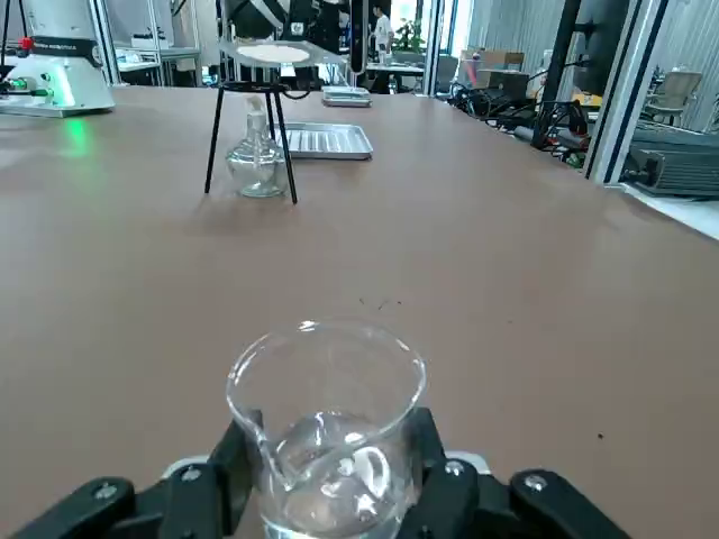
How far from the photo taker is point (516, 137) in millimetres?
1009

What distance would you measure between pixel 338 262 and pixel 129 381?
0.641ft

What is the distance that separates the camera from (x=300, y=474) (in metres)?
0.139

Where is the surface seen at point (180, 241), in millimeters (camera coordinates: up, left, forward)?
(28, 169, 405)

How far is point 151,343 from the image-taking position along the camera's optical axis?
272 millimetres

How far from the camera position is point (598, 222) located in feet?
1.692

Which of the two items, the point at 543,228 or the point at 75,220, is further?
the point at 543,228

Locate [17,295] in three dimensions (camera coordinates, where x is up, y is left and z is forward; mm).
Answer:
(-18, 247, 310)

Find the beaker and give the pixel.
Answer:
(328,427)

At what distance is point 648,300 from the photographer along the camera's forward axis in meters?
0.357

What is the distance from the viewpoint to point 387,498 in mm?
139

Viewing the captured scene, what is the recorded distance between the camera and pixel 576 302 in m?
0.346

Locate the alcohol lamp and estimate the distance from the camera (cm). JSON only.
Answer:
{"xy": [256, 165], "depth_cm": 50.3}

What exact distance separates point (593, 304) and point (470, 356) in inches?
5.40

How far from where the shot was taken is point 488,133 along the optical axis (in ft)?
3.418

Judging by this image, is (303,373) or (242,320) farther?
(242,320)

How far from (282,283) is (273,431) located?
0.197 metres

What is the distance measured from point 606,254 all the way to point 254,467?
16.52 inches

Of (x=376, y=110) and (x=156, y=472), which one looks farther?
(x=376, y=110)
